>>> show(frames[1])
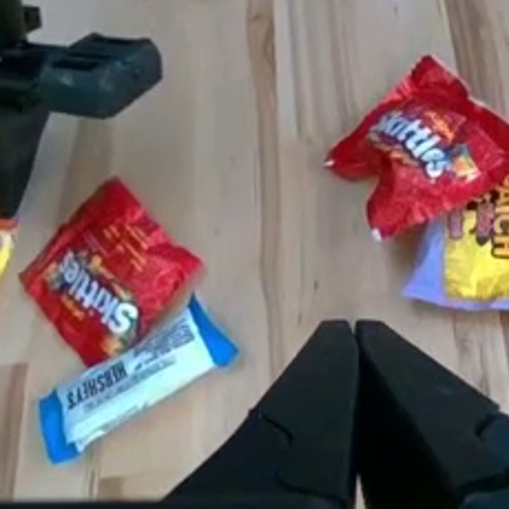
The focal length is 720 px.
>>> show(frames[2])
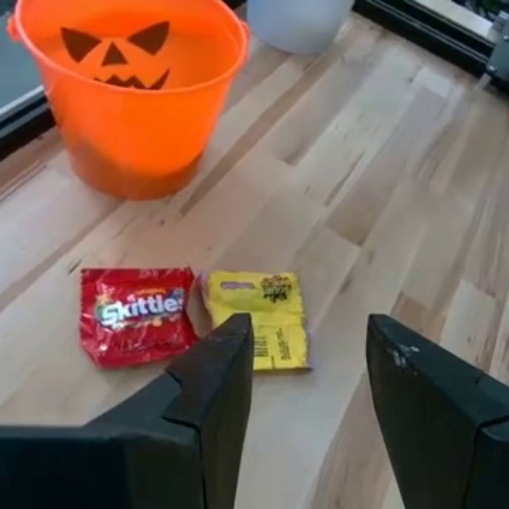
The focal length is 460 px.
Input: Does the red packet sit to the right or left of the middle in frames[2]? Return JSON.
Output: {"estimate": "left"}
